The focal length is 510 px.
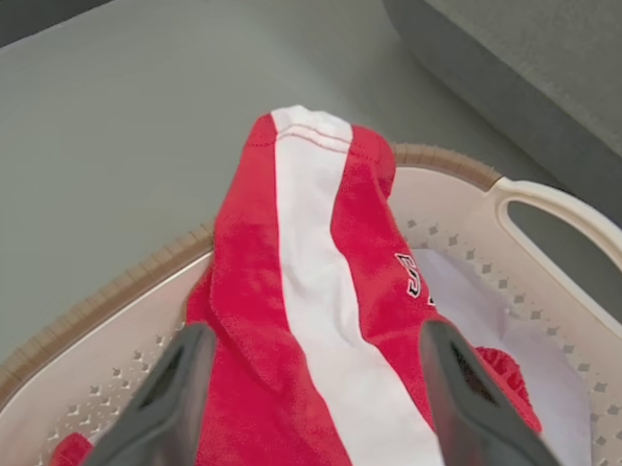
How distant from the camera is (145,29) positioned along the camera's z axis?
0.549m

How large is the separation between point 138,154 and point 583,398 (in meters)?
0.395

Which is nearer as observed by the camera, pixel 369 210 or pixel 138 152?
pixel 369 210

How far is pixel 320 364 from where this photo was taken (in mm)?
237

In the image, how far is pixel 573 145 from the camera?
0.394 meters

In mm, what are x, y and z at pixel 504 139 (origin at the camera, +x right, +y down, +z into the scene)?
(183, -88, 502)

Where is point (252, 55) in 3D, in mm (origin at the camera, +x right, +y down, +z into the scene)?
(-61, -179, 546)

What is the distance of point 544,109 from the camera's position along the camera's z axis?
0.396 meters

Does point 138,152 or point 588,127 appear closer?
point 588,127

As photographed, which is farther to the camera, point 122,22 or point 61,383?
point 122,22

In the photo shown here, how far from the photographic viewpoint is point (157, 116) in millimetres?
490

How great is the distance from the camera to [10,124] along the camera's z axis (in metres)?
0.467

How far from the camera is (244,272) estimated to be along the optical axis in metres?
0.251

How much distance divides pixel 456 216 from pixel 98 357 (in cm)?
21.2

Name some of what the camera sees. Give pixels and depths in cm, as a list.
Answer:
- clothing (255, 398): 23.5 cm

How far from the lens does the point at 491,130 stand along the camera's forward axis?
510 mm

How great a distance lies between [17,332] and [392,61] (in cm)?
43.8

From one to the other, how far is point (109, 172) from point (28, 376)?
0.883 ft
